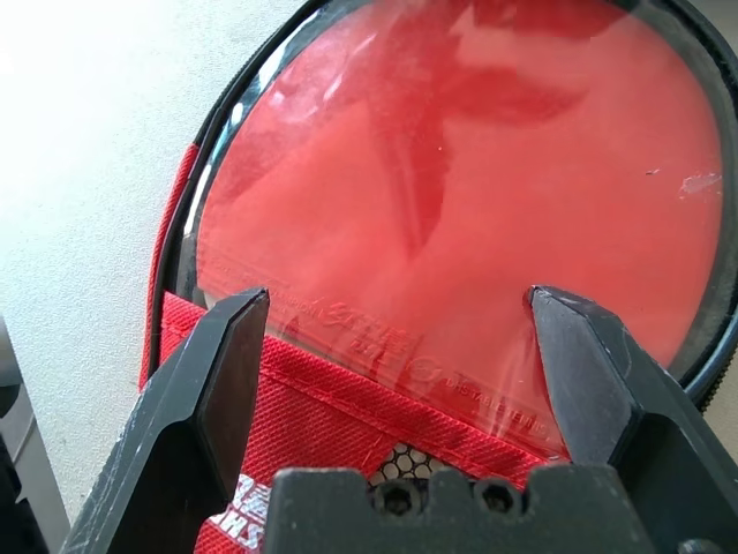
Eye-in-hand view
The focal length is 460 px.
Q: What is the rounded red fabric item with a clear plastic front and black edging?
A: A case or pouch
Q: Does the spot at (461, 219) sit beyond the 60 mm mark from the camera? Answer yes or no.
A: yes
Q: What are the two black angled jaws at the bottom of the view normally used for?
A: They are used for gripping and holding objects.
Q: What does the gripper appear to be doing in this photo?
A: Reaching to grasp a case
